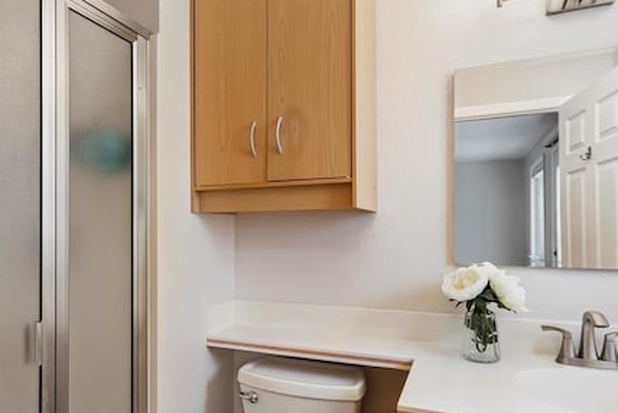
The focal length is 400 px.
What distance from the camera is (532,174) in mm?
1360

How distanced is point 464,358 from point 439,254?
36cm

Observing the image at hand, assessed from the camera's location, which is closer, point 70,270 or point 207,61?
point 70,270

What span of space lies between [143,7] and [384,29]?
0.85 m

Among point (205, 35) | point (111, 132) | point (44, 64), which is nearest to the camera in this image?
point (44, 64)

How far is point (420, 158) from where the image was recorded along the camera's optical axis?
4.88 ft

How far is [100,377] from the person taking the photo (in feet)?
3.71

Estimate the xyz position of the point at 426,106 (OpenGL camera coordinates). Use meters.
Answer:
(0.42, 0.36, -1.49)

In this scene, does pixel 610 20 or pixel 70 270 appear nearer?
pixel 70 270

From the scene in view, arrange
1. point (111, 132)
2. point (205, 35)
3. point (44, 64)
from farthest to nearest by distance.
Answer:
point (205, 35) → point (111, 132) → point (44, 64)

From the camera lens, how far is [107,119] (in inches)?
47.3

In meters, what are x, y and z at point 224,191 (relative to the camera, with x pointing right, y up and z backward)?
(-0.32, 0.05, -1.49)

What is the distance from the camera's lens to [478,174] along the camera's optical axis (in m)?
1.40

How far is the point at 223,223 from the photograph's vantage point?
5.47 ft

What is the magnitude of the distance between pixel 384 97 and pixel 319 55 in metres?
0.33

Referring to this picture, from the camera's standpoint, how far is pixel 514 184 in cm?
138

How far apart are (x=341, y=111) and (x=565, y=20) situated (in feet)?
2.52

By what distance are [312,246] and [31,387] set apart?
1.02 m

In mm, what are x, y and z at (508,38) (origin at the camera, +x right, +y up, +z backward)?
(666, 558, -1404)

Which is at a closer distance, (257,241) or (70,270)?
(70,270)

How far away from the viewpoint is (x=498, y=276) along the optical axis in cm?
121

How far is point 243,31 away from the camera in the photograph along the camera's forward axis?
4.72 ft

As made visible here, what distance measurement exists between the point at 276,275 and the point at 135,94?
863 millimetres
